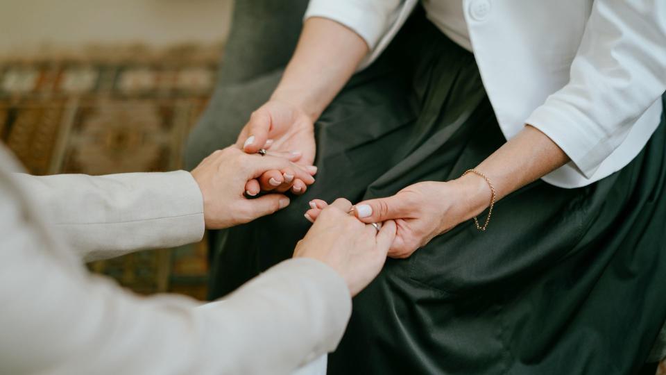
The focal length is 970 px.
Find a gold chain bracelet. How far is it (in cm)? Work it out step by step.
Pixel: (491, 199)
Endpoints: (479, 171), (485, 230)
Size in the image = √((485 − 479)² + (230 − 171)²) = 59 px
Physical size ≈ 6.3 cm
Depth = focal length × physical size ÷ size in the image = 970 × 6.3 ÷ 59 = 103.6 cm
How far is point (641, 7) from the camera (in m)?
0.98
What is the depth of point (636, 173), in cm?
108.2
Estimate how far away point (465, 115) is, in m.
1.10
